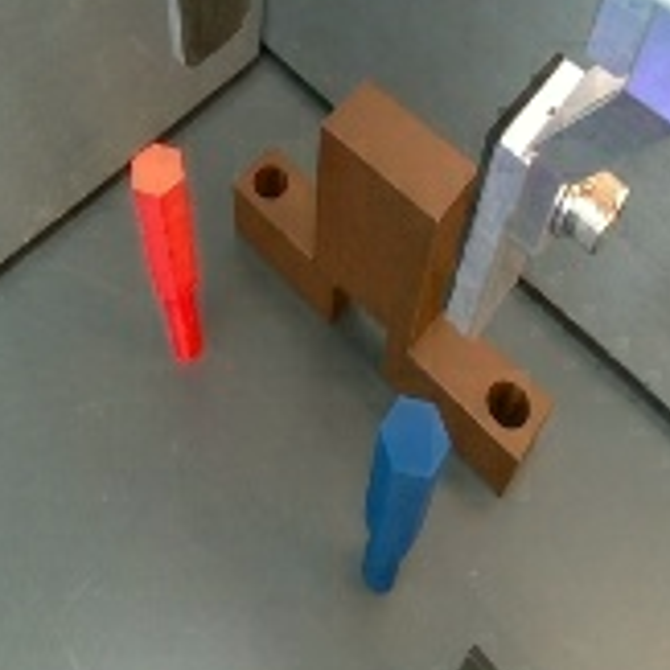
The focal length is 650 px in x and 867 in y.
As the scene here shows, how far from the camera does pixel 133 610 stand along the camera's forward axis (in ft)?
0.91

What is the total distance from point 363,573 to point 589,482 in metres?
0.12

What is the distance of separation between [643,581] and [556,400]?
2.83 inches

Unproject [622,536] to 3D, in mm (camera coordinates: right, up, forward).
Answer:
(131, -69, 309)

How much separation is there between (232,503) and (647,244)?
0.23 meters

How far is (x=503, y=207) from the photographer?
0.386ft

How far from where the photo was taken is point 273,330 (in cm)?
34.3

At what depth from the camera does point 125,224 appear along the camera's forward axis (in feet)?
1.20

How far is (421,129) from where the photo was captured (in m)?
0.27

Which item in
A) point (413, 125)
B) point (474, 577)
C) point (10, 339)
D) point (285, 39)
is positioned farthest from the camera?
point (285, 39)

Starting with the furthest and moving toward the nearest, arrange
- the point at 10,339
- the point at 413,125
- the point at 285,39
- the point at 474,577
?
the point at 285,39
the point at 10,339
the point at 474,577
the point at 413,125

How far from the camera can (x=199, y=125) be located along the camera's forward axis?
1.324ft

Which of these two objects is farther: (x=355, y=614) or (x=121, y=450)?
(x=121, y=450)

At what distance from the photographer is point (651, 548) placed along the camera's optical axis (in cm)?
30.7

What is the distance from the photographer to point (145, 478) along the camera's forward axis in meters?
0.30

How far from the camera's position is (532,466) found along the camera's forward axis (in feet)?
1.05

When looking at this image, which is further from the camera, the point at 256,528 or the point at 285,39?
the point at 285,39

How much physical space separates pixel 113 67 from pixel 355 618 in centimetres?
26.5

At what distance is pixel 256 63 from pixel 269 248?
132 millimetres

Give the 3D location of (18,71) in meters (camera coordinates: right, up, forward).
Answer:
(-0.174, 0.109, 0.335)

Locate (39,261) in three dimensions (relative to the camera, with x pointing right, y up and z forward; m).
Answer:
(-0.167, 0.031, 0.350)

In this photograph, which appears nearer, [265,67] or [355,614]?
[355,614]

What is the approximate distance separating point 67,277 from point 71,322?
0.95 inches
